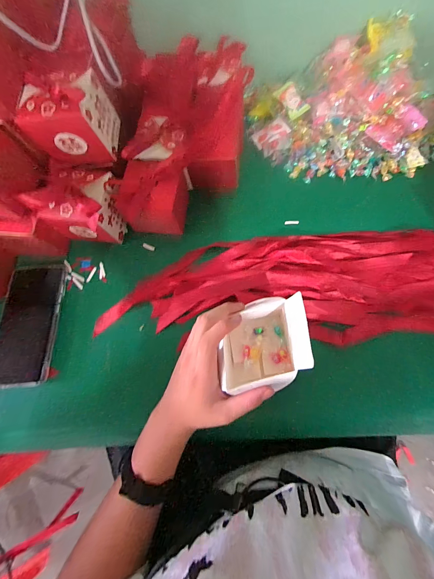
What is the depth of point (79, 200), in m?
0.36
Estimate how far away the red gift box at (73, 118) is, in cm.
36.2
